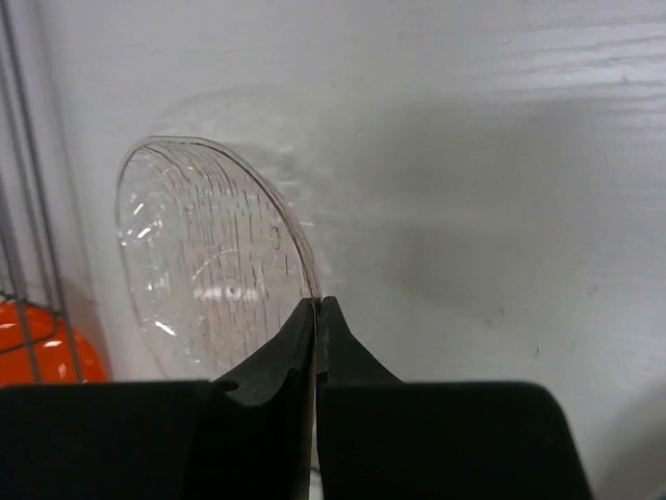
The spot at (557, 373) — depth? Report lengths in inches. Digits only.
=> 5.7
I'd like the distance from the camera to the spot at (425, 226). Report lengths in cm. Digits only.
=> 15.2
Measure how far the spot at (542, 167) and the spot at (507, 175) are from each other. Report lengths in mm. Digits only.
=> 11
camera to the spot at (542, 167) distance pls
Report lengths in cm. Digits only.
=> 12.9
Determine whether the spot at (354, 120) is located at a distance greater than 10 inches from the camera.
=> no
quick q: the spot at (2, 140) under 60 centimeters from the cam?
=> yes
